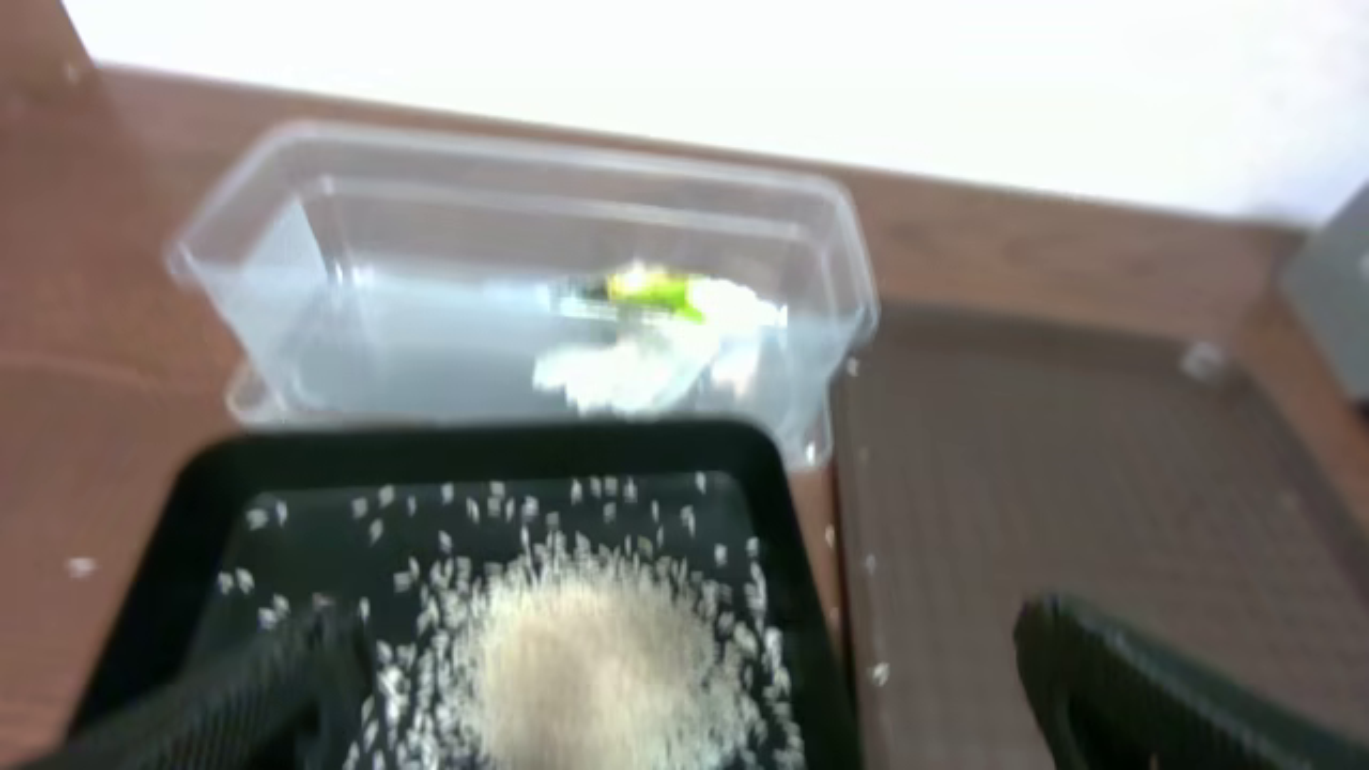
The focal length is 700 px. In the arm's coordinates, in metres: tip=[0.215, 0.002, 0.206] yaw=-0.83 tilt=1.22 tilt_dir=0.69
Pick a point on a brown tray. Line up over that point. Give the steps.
Brown tray: pixel (1091, 473)
Where the gripper would land: below the picture
Offset right in the picture: about 0.267 m
Offset up in the picture: about 0.203 m
Picture right, in the arm's axes = (cos(yaw), sin(yaw)) = (cos(-0.83), sin(-0.83)) = (0.675, -0.738)
Picture up, in the arm's axes = (-sin(yaw), cos(yaw)) = (0.738, 0.675)
Move = offset right * picture right + offset up * picture up = 0.267 * (0.675, -0.738) + 0.203 * (0.738, 0.675) = (0.330, -0.060) m
Goal = tip + move = (0.215, 0.002) + (0.330, -0.060) = (0.545, -0.058) m
Distance to move = sqrt(0.330^2 + (-0.060)^2) = 0.335 m
Lined up already (within 0.02 m)? 0.335 >= 0.02, so no
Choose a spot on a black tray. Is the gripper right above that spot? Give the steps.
Black tray: pixel (311, 471)
Where the gripper would land: below the picture
Offset right in the picture: about -0.156 m
Offset up in the picture: about 0.159 m
Picture right, in the arm's axes = (cos(yaw), sin(yaw)) = (cos(-0.83), sin(-0.83)) = (0.675, -0.738)
Picture up, in the arm's axes = (-sin(yaw), cos(yaw)) = (0.738, 0.675)
Move = offset right * picture right + offset up * picture up = -0.156 * (0.675, -0.738) + 0.159 * (0.738, 0.675) = (0.012, 0.222) m
Goal = tip + move = (0.215, 0.002) + (0.012, 0.222) = (0.227, 0.224) m
Distance to move = sqrt(0.012^2 + 0.222^2) = 0.222 m
Lined up (within 0.02 m)? 0.222 >= 0.02, so no
